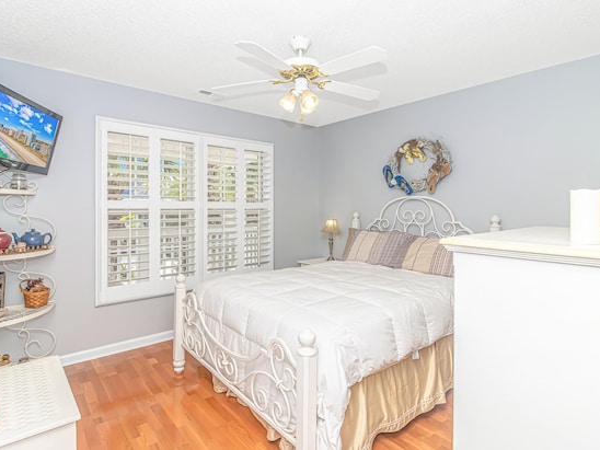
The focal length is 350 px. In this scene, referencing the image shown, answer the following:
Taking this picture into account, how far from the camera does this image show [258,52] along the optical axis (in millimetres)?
1910

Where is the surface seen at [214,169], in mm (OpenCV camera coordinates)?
(-982, -636, 4014)

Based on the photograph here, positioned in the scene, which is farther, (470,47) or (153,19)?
(470,47)

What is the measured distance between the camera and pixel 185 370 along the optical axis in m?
3.01

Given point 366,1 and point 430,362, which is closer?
point 366,1

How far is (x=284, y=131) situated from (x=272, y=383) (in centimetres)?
344

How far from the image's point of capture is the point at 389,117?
424cm

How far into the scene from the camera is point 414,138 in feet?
13.1

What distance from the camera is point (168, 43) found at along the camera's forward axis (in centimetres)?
252

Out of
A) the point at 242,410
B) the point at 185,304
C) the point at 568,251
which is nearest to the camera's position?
the point at 568,251

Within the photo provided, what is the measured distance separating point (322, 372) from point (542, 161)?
270cm

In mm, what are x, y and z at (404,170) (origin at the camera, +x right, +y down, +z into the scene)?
(1202, -631, 4114)

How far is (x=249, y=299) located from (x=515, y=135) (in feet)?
9.12

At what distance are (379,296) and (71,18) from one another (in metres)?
2.65

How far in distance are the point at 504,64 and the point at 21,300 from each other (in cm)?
445

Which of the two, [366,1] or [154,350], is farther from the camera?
[154,350]

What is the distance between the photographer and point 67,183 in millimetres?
3091

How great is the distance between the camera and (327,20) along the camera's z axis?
2.20 metres

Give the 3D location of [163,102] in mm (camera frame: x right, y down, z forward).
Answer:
(-1410, -1267, 3629)

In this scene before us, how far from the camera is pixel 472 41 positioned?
8.31ft

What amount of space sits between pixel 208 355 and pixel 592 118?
11.6ft

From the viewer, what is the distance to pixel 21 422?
4.54 ft

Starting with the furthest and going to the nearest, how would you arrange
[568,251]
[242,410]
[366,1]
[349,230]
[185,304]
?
1. [349,230]
2. [185,304]
3. [242,410]
4. [366,1]
5. [568,251]
